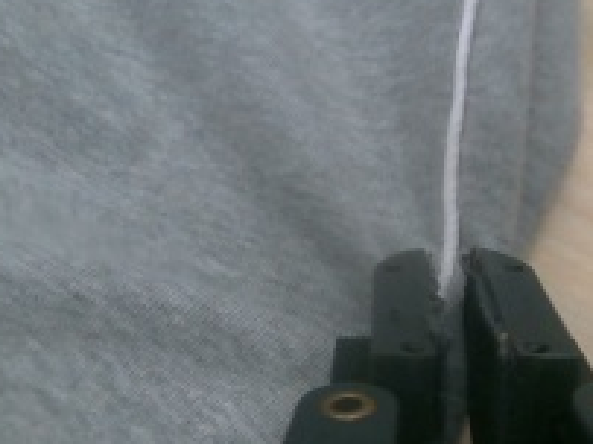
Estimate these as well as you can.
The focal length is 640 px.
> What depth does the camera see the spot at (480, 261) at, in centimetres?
about 9.3 centimetres
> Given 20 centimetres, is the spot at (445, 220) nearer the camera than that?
yes
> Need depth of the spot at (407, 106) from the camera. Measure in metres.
about 0.135 metres
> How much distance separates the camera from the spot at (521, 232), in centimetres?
about 11.8 centimetres
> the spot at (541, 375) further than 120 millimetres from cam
no
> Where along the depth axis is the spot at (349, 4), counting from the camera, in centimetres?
about 16.9 centimetres
